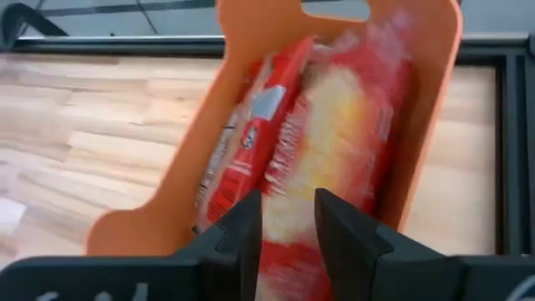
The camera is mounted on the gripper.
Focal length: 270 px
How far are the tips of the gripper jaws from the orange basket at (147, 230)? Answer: 0.168 meters
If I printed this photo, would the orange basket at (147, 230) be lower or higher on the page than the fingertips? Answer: lower
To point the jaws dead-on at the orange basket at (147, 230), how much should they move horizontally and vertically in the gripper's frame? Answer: 0.110 meters to the left, 0.085 meters down
